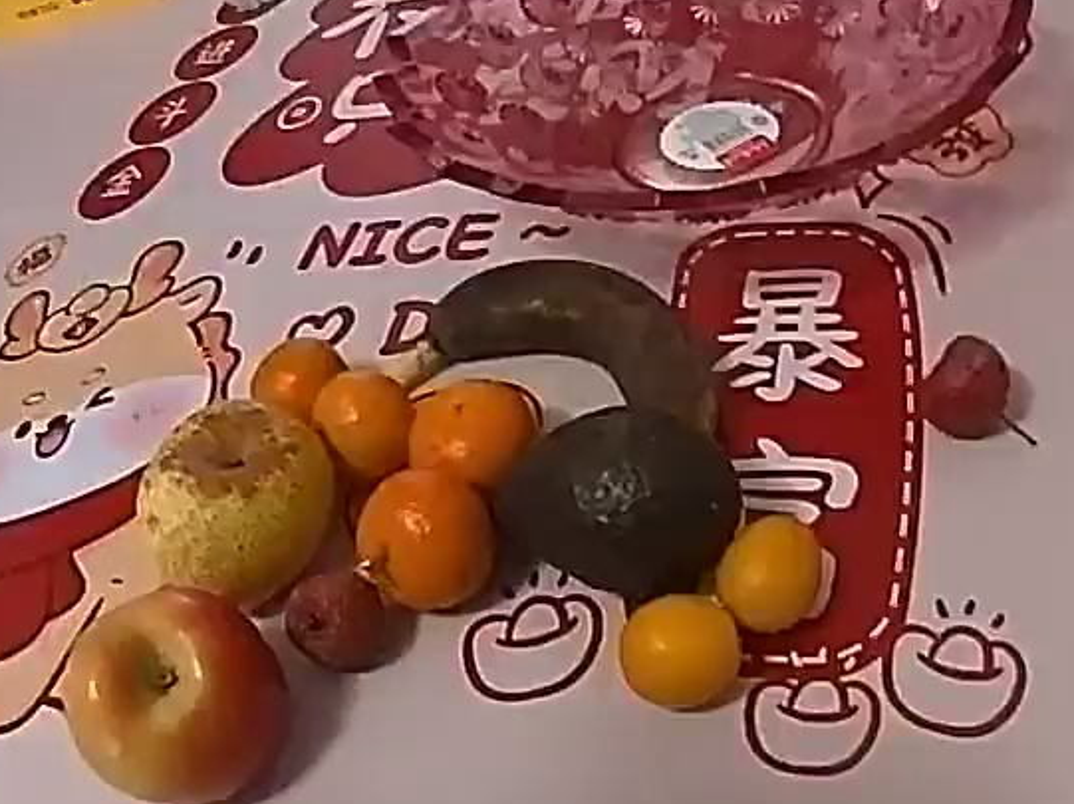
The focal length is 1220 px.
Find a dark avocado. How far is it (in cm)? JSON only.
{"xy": [618, 501], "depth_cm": 35.3}
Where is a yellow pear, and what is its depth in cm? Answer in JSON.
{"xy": [237, 495], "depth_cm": 38.1}
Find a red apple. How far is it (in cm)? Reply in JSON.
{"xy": [177, 693], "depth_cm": 34.4}
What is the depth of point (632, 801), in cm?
33.9
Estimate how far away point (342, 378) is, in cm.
42.7
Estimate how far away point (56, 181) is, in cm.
66.0
